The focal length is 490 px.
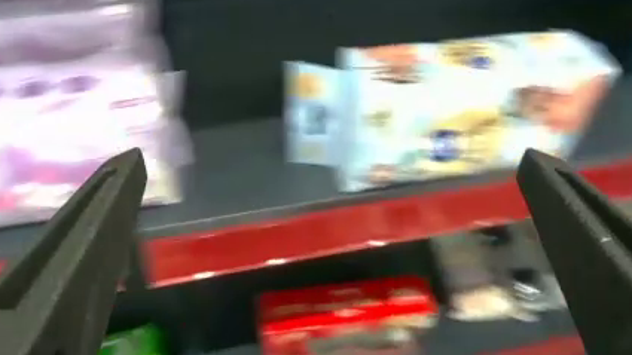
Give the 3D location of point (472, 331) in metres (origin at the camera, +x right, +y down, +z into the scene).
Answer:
(0.247, 0.247, 0.781)

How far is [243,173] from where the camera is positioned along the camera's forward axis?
431mm

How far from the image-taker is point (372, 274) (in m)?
0.854

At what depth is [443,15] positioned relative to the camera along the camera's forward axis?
657 mm

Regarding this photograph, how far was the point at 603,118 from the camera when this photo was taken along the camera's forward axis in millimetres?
512

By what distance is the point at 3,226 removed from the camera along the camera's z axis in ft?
1.241

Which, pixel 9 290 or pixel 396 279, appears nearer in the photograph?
pixel 9 290

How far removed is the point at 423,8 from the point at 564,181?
580mm

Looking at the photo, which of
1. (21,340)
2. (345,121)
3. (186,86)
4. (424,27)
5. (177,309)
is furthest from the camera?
(177,309)

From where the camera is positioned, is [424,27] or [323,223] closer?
[323,223]

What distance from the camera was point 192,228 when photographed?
38.6 cm

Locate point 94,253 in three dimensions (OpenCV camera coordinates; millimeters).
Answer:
(-44, 15, 94)

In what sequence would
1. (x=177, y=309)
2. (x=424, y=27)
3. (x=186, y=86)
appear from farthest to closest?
(x=177, y=309)
(x=424, y=27)
(x=186, y=86)

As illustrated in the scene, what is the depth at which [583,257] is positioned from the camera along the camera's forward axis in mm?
99

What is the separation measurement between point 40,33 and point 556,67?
1.445 ft

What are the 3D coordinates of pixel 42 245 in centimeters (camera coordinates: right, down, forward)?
(-5.2, 1.3, 8.9)

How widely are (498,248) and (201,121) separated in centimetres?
57.2

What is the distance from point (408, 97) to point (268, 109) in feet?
0.617

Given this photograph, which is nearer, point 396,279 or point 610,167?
point 610,167

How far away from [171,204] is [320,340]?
361 millimetres

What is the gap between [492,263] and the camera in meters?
0.824

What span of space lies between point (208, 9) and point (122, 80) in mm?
257

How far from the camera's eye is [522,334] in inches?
30.89
